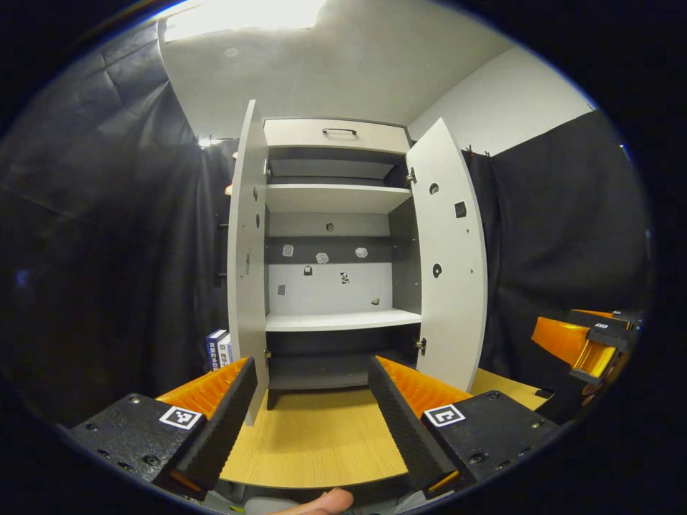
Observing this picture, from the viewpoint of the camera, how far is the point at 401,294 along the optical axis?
0.78 meters

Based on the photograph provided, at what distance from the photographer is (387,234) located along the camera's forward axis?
0.89 m

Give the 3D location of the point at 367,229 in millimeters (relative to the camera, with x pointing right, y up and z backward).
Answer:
(94, 121, -879)

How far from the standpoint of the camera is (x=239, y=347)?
292 mm

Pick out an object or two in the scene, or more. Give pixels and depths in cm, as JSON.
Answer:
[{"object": "books", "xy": [218, 348], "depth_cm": 55.2}, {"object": "white shoe cabinet", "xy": [335, 197], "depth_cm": 67.2}, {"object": "dark handle", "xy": [339, 131], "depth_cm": 62.5}]

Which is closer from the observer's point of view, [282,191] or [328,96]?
[282,191]

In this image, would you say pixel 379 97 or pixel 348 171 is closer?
pixel 348 171

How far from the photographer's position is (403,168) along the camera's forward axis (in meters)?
0.69

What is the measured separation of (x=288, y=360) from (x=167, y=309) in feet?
1.73

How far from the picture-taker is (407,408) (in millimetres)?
85

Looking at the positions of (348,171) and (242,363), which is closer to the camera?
(242,363)

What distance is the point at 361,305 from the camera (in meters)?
0.85

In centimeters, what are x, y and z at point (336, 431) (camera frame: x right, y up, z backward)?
(0.6, -51.5, -43.3)

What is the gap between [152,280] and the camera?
0.60 metres

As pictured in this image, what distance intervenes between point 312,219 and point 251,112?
1.703ft

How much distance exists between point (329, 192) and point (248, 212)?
29.7cm

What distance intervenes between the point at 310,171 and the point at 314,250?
0.33 meters

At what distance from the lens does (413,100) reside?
157.0cm
